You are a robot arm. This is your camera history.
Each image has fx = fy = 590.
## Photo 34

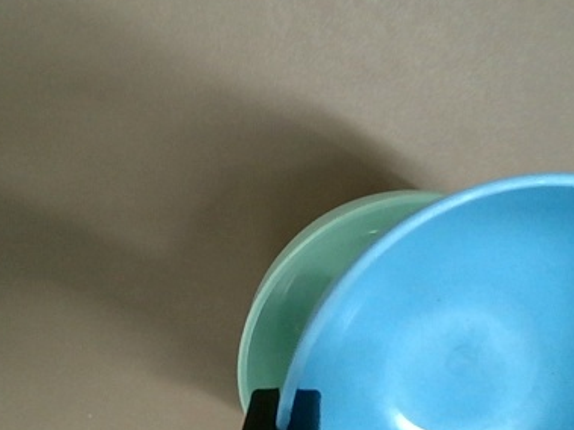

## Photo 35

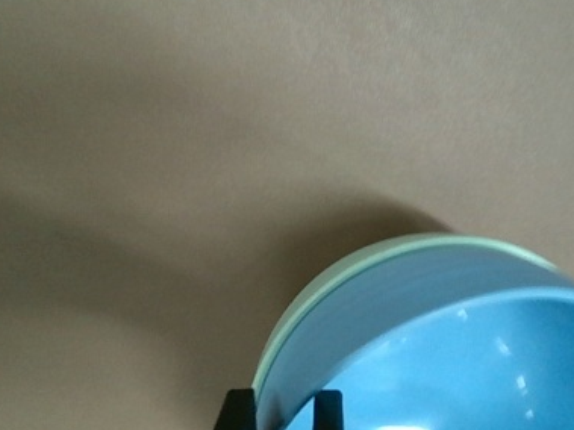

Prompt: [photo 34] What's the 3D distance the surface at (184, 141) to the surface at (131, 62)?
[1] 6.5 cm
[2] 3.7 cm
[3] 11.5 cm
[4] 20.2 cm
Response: 2

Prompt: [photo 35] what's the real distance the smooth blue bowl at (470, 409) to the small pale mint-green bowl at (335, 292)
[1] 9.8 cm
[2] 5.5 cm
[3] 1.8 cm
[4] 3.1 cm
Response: 1

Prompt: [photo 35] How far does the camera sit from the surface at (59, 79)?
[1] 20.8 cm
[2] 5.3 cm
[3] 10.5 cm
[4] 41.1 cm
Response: 1

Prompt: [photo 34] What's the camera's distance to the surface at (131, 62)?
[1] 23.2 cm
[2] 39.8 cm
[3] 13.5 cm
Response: 1

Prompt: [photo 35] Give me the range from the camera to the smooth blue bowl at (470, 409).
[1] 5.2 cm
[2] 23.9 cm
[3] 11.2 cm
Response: 2

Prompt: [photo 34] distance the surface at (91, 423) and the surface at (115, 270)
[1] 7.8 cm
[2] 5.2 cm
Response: 1

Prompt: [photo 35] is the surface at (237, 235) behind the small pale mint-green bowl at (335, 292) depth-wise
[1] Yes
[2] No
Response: 1

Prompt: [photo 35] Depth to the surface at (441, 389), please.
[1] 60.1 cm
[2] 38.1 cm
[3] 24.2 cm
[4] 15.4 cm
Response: 3

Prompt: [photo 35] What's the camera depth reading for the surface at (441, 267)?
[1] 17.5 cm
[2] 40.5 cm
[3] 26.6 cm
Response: 1

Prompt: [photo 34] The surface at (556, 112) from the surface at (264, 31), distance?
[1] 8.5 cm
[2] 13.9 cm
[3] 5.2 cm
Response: 2

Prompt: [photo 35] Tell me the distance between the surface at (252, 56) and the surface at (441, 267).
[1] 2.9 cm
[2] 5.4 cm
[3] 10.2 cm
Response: 3

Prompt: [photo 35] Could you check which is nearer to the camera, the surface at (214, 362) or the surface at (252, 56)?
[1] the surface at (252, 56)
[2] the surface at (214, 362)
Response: 1

